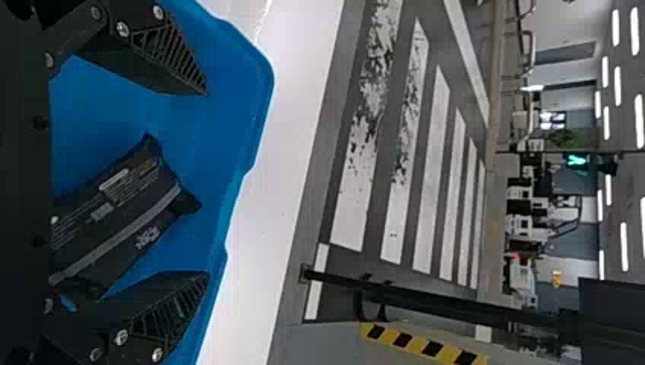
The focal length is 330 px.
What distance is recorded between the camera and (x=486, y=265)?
6.072 metres

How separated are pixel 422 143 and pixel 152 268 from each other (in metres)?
3.128

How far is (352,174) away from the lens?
2.120 m

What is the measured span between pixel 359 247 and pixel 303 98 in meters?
1.810

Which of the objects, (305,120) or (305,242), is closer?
(305,120)

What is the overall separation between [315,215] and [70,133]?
1561mm

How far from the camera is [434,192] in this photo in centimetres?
354.3

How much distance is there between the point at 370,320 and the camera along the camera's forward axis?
232.4cm

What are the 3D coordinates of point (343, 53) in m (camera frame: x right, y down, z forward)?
(0.094, -0.780, 2.021)

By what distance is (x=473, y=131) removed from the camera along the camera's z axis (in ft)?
17.023

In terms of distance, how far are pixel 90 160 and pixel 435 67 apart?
373.6 cm

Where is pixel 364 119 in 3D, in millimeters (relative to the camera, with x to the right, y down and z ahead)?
(249, -420, 2250)

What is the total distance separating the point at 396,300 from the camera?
7.090 ft

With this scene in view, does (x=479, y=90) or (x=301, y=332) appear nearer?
(x=301, y=332)

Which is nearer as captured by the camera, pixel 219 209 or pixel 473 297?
pixel 219 209

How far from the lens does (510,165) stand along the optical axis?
6.228 m

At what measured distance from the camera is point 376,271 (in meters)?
2.433
